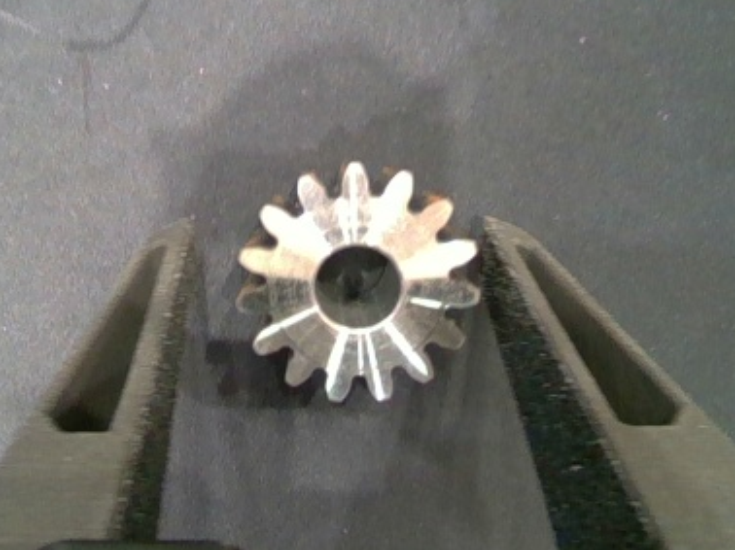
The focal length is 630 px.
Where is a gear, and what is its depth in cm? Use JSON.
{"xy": [356, 294], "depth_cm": 11.6}
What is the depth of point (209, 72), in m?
0.127
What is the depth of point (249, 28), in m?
0.125
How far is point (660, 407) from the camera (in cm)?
8.0
